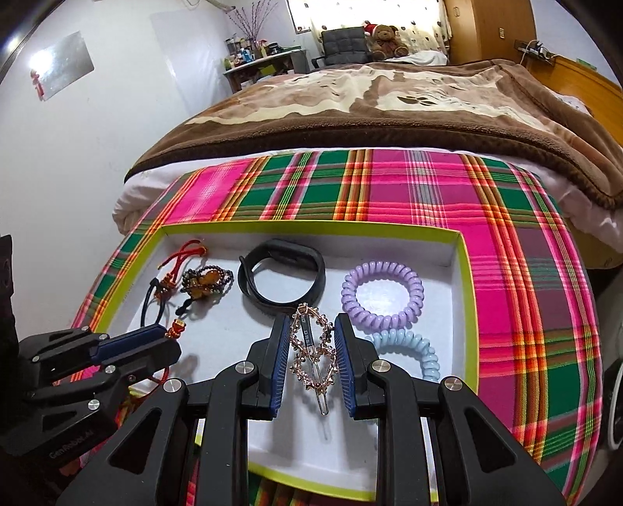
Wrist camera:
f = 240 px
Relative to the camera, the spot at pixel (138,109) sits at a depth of one hundred three centimetres.
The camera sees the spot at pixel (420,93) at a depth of sixty-four centimetres.
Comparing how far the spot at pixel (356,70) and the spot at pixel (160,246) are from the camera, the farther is the spot at pixel (356,70).
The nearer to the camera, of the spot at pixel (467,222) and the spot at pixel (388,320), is the spot at pixel (388,320).
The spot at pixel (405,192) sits twenty-one centimetres from the camera.
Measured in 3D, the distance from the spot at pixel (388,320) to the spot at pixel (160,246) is twenty-three centimetres.
